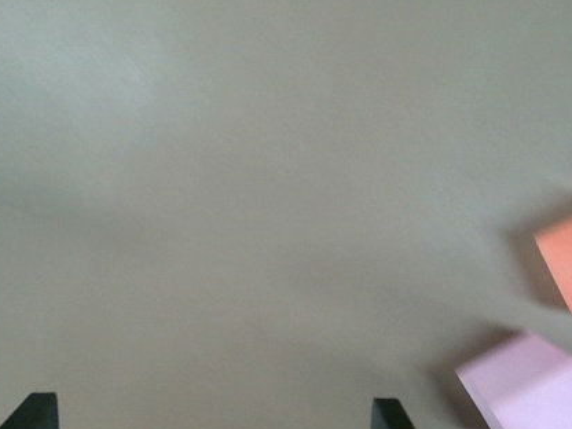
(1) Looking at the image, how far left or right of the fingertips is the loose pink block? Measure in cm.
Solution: right: 19.1
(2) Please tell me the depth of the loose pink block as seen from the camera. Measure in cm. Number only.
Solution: 32.7
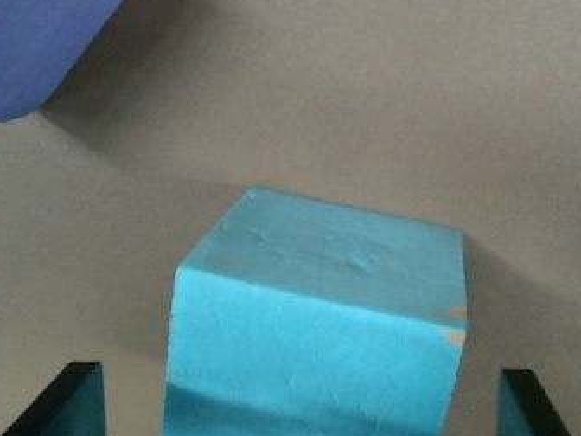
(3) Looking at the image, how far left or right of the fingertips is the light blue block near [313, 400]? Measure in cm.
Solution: right: 0.4
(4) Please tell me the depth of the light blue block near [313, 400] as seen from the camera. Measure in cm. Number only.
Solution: 13.8
